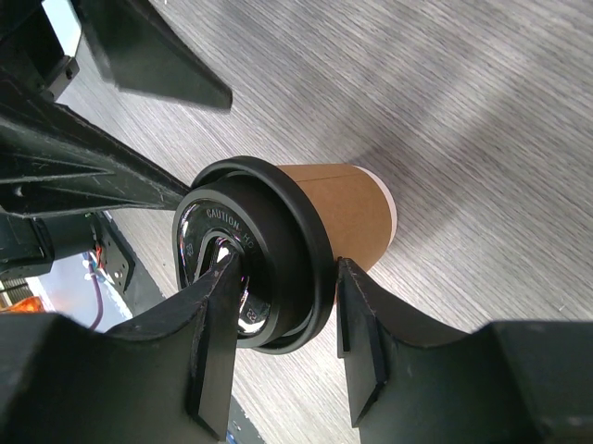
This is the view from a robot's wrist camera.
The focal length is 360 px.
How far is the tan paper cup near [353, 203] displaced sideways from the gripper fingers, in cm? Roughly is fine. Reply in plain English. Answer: Centering the tool tip on the tan paper cup near [353, 203] calls for a sideways translation of 3 centimeters right.
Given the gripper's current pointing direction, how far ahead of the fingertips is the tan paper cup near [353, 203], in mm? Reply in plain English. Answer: The along-axis distance from the fingertips to the tan paper cup near [353, 203] works out to 33 millimeters.
